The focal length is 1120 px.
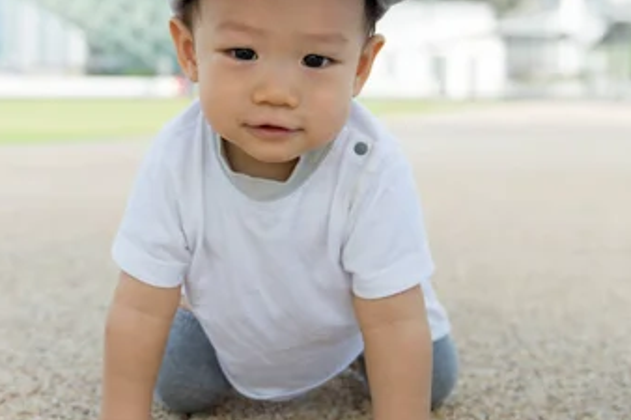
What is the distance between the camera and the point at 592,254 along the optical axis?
13.7 ft

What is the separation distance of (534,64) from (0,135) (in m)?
61.4

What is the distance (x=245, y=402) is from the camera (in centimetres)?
213

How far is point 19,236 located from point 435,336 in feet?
9.49

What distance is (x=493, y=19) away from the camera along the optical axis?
2294 inches

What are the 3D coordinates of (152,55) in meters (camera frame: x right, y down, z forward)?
(-8.18, -7.76, 55.64)

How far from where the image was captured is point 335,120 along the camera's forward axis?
1603 millimetres

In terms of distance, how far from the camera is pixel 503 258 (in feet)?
13.4

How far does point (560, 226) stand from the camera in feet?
16.6

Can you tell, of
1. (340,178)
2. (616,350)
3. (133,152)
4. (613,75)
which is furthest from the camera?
(613,75)

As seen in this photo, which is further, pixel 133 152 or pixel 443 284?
pixel 133 152

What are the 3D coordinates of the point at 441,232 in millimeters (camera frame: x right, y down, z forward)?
(535, 94, 4809)

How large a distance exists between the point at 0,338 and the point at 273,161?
4.06ft

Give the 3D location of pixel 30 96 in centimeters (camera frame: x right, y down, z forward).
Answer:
(-941, -376, 3659)

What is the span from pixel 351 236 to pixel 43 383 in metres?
0.84

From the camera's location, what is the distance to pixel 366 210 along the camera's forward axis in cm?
170

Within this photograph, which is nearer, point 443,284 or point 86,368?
point 86,368

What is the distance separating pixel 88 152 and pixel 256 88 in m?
8.61

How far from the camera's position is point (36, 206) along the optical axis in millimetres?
5673

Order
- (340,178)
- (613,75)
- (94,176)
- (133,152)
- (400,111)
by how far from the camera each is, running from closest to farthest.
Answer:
1. (340,178)
2. (94,176)
3. (133,152)
4. (400,111)
5. (613,75)

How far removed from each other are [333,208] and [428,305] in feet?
1.05

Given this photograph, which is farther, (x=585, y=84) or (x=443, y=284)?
(x=585, y=84)

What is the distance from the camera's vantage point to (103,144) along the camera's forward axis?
11.1 metres
